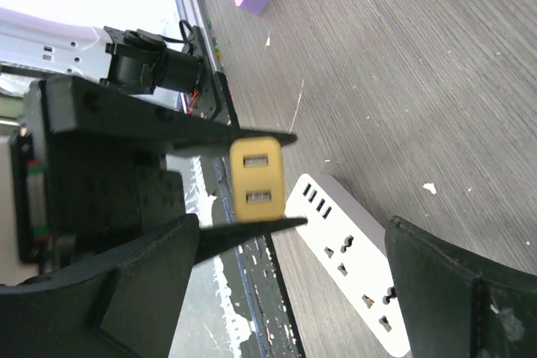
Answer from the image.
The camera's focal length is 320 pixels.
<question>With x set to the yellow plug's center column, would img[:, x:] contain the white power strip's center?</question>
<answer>yes</answer>
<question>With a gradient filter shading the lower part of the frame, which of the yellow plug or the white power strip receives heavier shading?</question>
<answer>the white power strip</answer>
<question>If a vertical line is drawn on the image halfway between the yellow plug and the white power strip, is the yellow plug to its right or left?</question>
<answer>left</answer>
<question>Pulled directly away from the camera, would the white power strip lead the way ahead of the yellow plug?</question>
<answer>yes</answer>
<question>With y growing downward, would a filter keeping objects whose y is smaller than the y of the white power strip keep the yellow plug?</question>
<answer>yes</answer>
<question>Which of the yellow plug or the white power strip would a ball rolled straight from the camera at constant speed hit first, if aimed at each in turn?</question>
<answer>the yellow plug</answer>
